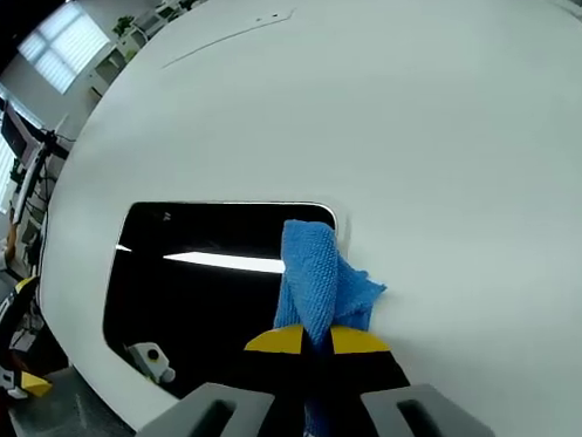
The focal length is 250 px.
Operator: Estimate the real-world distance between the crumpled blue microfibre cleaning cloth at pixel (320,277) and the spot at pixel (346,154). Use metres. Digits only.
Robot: 0.097
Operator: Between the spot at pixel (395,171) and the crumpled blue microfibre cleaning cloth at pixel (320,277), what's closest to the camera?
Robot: crumpled blue microfibre cleaning cloth at pixel (320,277)
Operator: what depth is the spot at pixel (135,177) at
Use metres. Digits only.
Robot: 0.253
